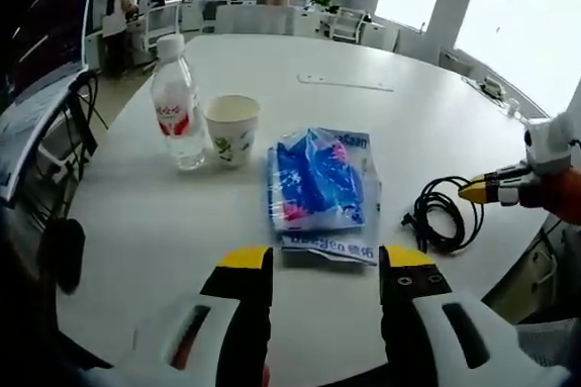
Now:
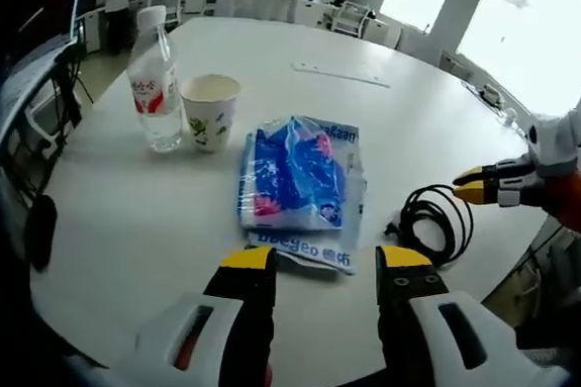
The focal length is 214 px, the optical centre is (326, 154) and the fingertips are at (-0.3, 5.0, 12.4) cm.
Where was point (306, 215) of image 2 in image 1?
[332, 216]
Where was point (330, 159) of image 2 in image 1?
[346, 165]
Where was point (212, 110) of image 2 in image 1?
[236, 129]
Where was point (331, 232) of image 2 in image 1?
[355, 230]
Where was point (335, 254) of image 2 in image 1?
[360, 248]
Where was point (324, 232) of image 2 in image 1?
[349, 230]
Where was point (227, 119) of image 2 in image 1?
[250, 136]
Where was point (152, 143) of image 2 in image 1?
[178, 163]
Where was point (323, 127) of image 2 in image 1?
[337, 136]
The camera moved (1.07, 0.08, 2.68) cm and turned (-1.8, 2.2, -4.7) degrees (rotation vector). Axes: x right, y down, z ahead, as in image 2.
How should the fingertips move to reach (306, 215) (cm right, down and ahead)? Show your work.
Match in image 1: (332, 216)
Lens distortion: small
With the camera's turn undone = (332, 216) rotated by (1.8, -2.2, 4.7) degrees = (319, 209)
Disparity in x = 319 − 306 = 13 px
Pixels from centre = 319 − 326 = -7 px
Depth = (focal length × move right − pixels from centre × move ahead) ÷ disparity = (214 × 1.07 − (-7) × 2.68) ÷ 13 = (228.98 − (-18.76)) ÷ 13 = 247.74 ÷ 13 = 19.1 cm
Right of the camera ≈ -1.9 cm
Down from the camera ≈ 5.6 cm
From the fingertips = (right, down, depth) − fingertips = (-1.9, 5.6, 19.1) − (-0.3, 5.0, 12.4) = (-1.6, 0.6, 6.7) cm
Between the fingers? no
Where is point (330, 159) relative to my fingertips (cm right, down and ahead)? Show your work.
Match in image 1: (346, 165)
Lens distortion: small
With the camera's turn undone = (346, 165) rotated by (1.8, -2.2, 4.7) degrees = (337, 160)
Disparity in x = 337 − 330 = 7 px, too small to triangulate
Depth by eye ≈ 26.6 cm
Right of the camera = (x − centre x) × depth ÷ focal length = (330 − 326) × 26.6 ÷ 214 = 0.5 cm
Down from the camera = (y − centre y) × depth ÷ focal length = (159 − 154) × 26.6 ÷ 214 = 0.6 cm
From the fingertips = (right, down, depth) − fingertips = (0.5, 0.6, 26.6) − (-0.3, 5.0, 12.4) = (0.8, -4.4, 14.2) cm
Between the fingers? no
